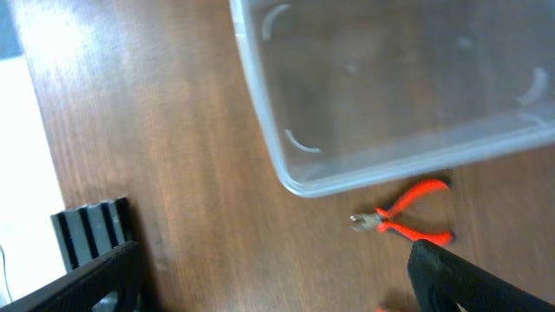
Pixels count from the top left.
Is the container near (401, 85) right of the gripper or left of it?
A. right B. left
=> A. right
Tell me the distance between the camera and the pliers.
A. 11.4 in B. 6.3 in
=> A. 11.4 in
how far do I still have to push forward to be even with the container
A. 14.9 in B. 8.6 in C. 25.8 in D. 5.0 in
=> B. 8.6 in
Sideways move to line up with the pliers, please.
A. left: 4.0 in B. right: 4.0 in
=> B. right: 4.0 in
